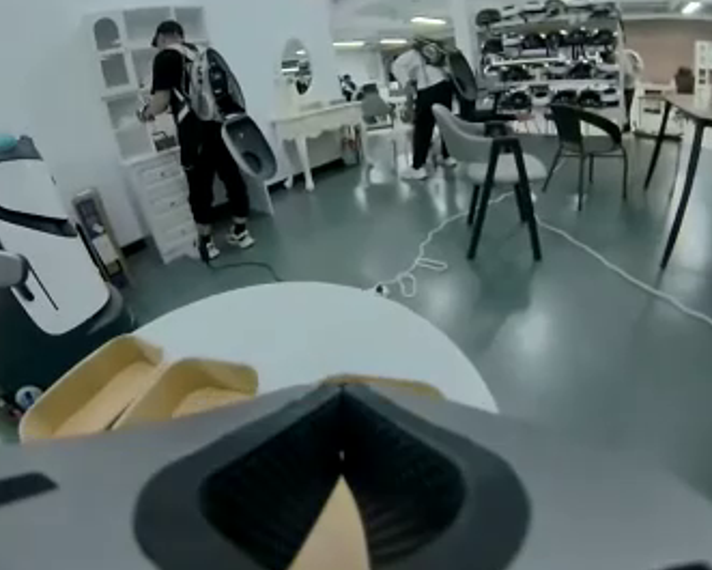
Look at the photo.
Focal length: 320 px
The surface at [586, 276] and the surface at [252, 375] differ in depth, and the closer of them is the surface at [252, 375].
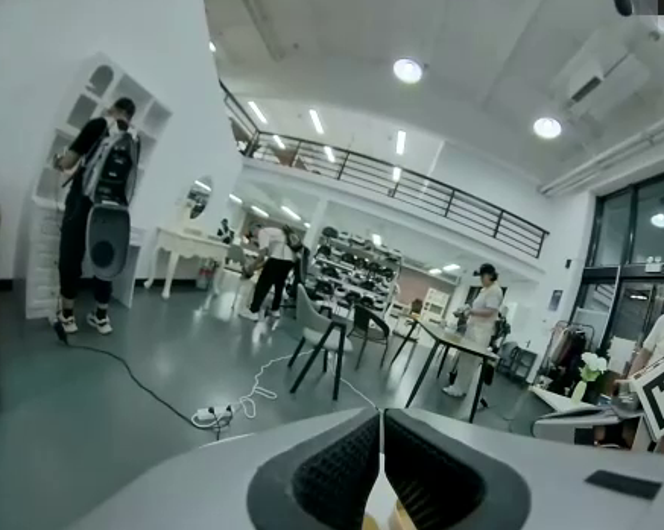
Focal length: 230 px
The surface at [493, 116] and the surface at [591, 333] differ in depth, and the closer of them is the surface at [591, 333].
